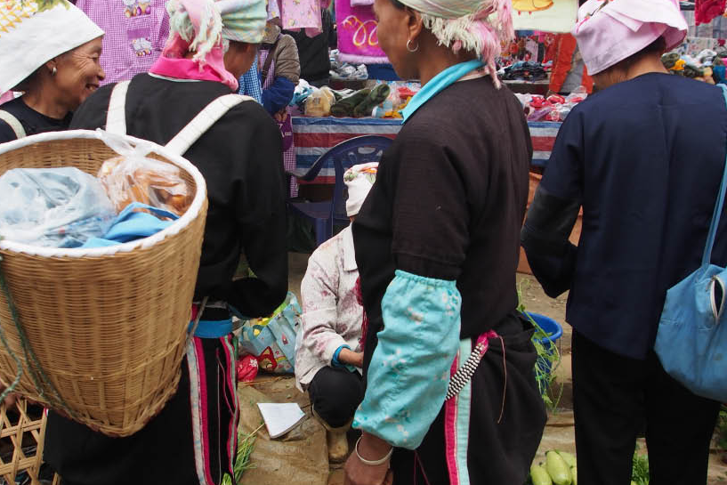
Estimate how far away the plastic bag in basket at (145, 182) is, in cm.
141.8
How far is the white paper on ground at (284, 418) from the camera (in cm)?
359.4
